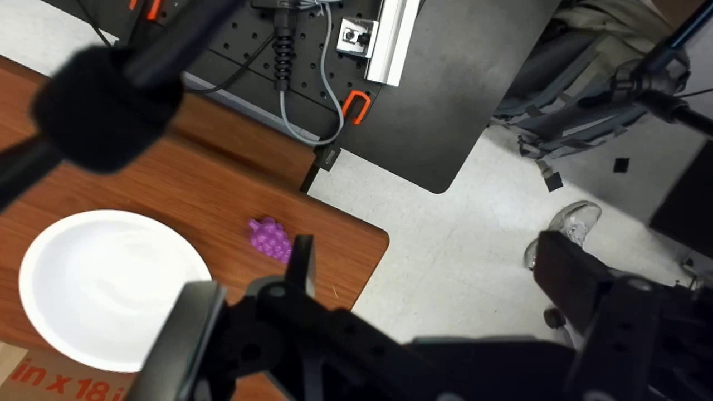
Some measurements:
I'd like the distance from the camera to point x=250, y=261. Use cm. 54.5 centimetres
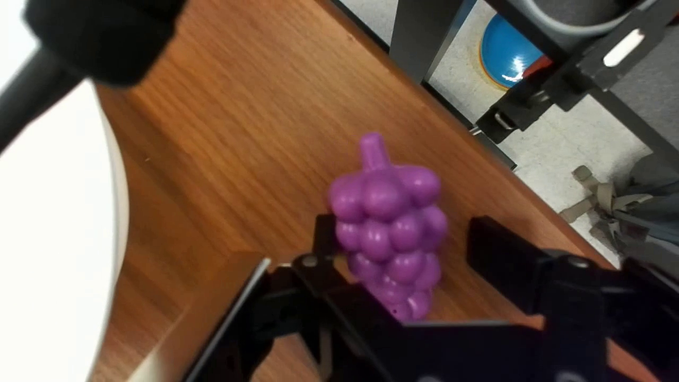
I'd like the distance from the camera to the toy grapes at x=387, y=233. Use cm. 14.0 centimetres
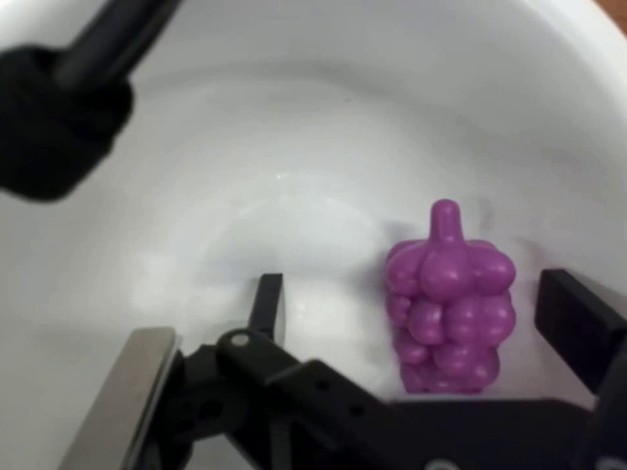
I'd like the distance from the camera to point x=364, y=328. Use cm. 18.2 centimetres
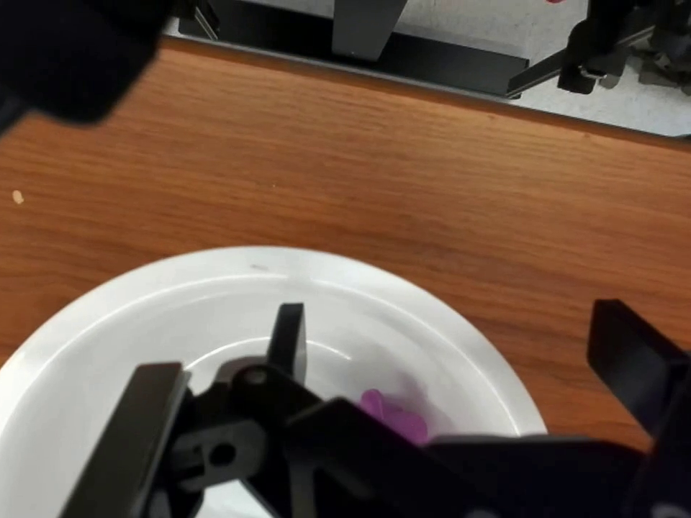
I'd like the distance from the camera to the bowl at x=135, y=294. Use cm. 16.9 centimetres
